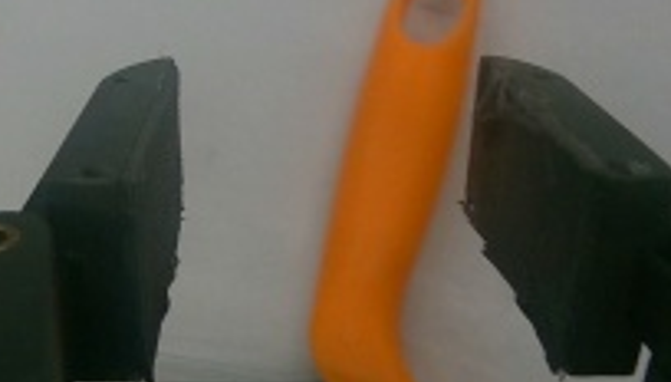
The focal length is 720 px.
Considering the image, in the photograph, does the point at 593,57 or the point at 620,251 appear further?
the point at 593,57

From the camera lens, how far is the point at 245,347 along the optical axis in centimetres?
16.9

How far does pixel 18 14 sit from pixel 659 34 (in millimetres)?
180

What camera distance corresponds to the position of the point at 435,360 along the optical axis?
16.5 cm

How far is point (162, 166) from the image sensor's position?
9.1 cm

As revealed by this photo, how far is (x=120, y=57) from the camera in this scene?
0.647 ft

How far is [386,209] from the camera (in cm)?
16.1

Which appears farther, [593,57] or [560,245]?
[593,57]

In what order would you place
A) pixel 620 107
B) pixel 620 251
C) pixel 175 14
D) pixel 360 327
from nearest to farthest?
pixel 620 251 → pixel 360 327 → pixel 620 107 → pixel 175 14

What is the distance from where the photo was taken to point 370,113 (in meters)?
0.17

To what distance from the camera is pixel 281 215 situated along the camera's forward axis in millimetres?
179

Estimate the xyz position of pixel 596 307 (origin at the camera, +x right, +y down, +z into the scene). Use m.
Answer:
(0.027, 0.012, 0.079)

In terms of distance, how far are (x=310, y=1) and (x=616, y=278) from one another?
0.458 ft

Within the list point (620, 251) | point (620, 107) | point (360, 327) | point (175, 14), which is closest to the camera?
point (620, 251)

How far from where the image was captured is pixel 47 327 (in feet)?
0.20

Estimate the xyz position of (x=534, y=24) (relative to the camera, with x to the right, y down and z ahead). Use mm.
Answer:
(52, -44, 189)

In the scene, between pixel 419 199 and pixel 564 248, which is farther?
pixel 419 199

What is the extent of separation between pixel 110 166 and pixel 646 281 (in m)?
0.06

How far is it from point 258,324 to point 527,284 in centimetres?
9.4

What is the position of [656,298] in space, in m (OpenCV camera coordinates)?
(0.032, 0.010, 0.076)

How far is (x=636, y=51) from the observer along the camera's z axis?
18.4 cm

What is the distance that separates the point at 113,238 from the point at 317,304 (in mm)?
88

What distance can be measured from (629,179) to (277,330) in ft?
0.36
